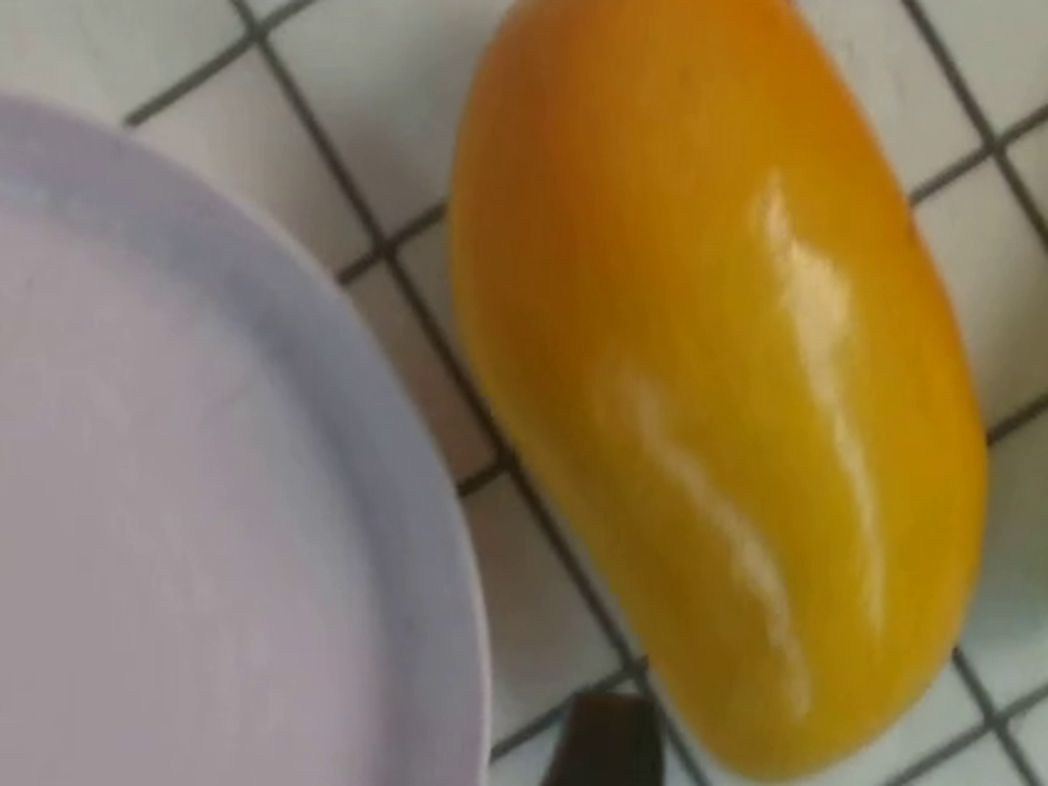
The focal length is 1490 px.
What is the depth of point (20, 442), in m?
0.247
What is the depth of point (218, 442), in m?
0.246
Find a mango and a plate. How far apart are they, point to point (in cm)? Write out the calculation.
Mango: pixel (706, 321), depth ≈ 19.0 cm
Plate: pixel (124, 708), depth ≈ 24.6 cm
Gap in the image plane ≈ 10.6 cm
Depth gap = 24.6 - 19.0 = 5.6 cm
Straight-line distance = sqrt(gap in the image plane^2 + depth gap^2) = sqrt(10.6^2 + 5.6^2) = 12.0 cm
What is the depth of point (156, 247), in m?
0.242
